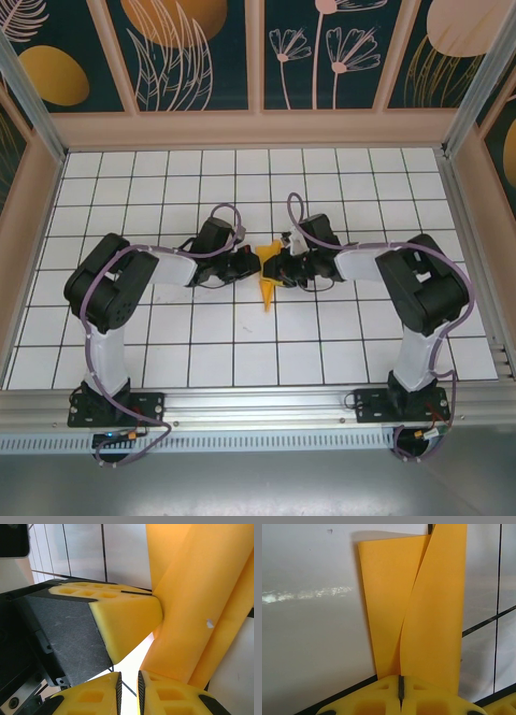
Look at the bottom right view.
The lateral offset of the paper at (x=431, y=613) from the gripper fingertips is 1.5 centimetres to the right.
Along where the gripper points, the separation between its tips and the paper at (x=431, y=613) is 2.5 centimetres.
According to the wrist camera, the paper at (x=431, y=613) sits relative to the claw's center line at 2.3 centimetres up.
